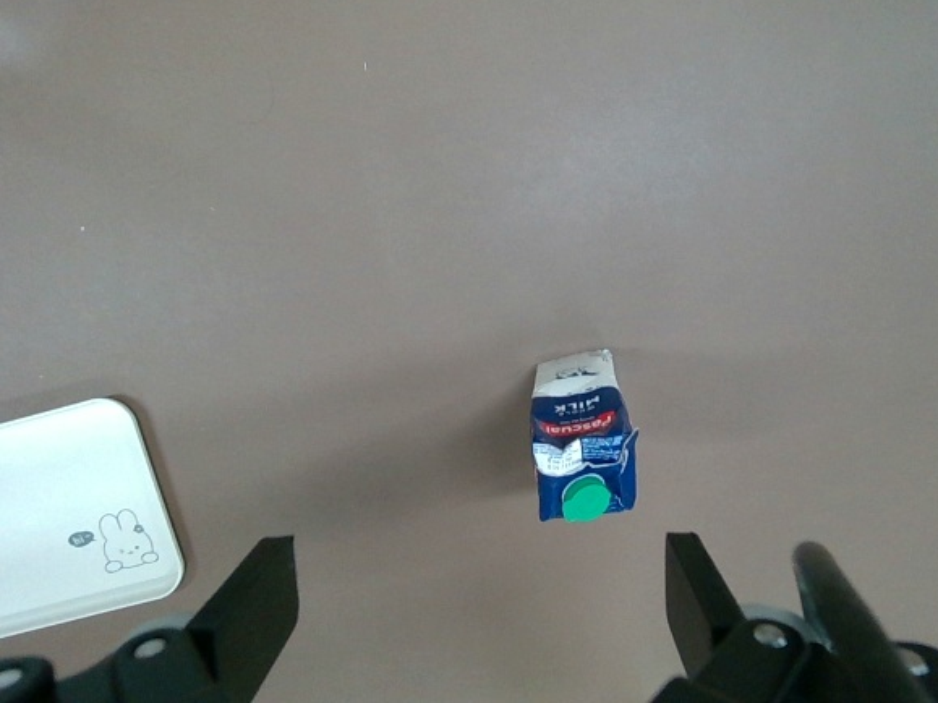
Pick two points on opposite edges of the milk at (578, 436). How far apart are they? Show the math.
Real size ≈ 7.3 cm
Edges: (532, 442), (635, 430)
Apparent size = √((635 - 532)² + (442 - 430)²) = 104 px
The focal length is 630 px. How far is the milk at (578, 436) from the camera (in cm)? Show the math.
Distance from the camera = focal length × real size / apparent size = 630 × 7.3 / 104 = 44.2 cm
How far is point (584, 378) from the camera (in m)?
0.54
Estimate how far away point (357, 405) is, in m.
0.64
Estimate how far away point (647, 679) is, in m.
0.66
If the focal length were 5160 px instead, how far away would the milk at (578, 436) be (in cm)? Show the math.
Distance from the camera = focal length × real size / apparent size = 5160 × 7.3 / 104 = 362.2 cm
